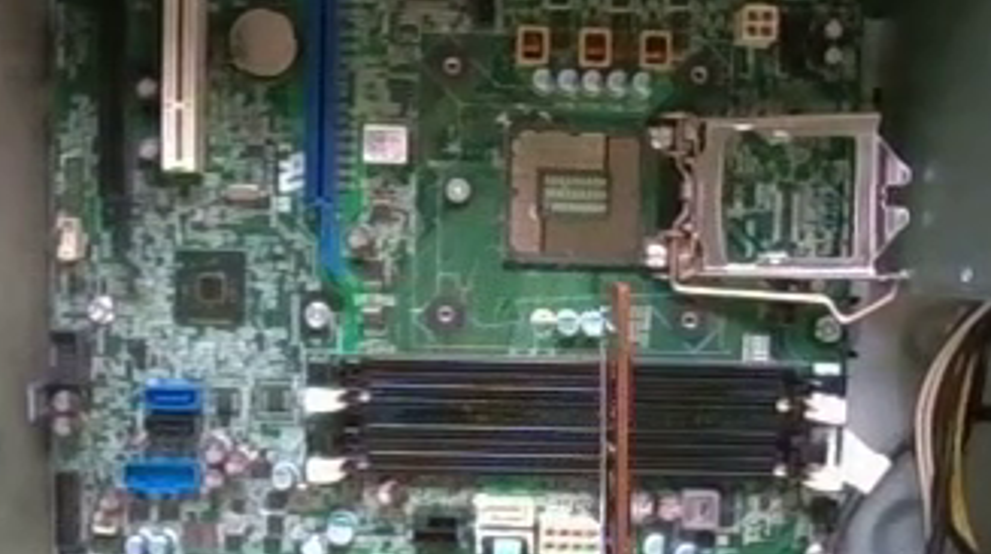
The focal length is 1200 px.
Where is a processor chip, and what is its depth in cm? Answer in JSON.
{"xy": [571, 180], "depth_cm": 36.5}
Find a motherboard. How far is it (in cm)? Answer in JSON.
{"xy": [410, 80], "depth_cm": 36.2}
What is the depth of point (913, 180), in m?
0.342
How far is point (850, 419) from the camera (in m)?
0.383
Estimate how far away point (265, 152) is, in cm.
36.2
